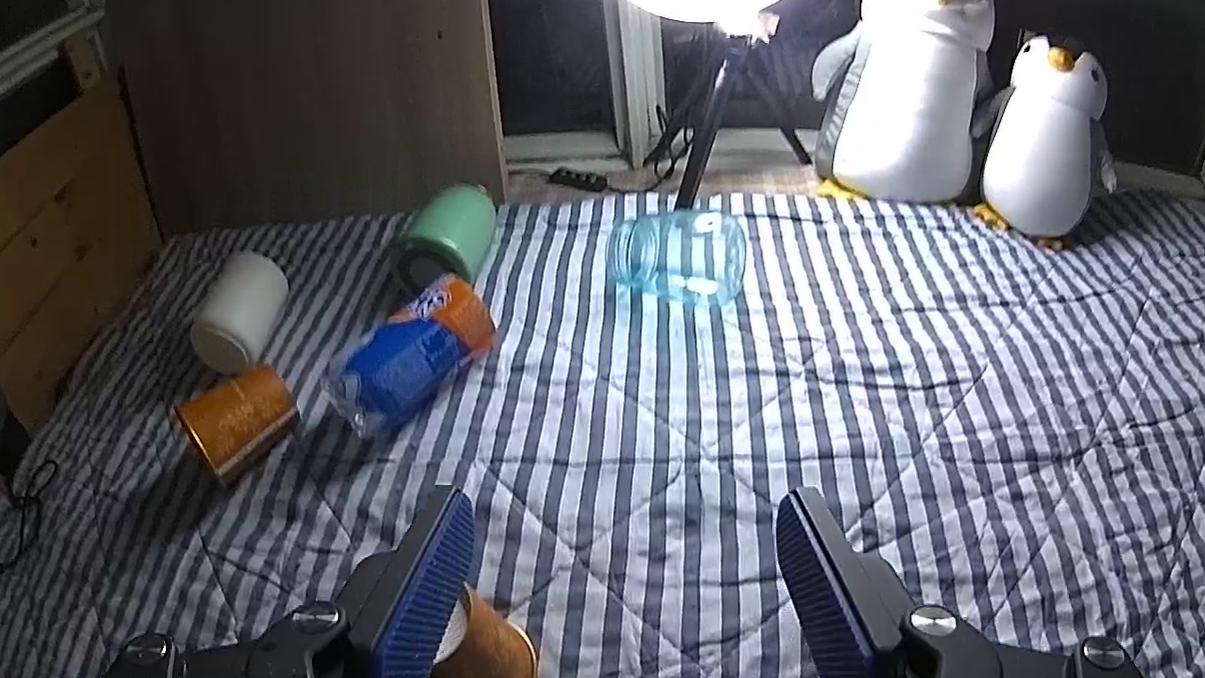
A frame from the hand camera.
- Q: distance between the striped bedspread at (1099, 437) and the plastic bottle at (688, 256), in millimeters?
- Somewhere around 356 mm.
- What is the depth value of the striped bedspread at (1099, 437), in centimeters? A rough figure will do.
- Roughly 35 cm.
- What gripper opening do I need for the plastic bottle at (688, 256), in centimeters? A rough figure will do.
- 7 cm
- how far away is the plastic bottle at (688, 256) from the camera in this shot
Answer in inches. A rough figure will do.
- The depth is 19 in.
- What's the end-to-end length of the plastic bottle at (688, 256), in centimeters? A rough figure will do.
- Probably 11 cm.
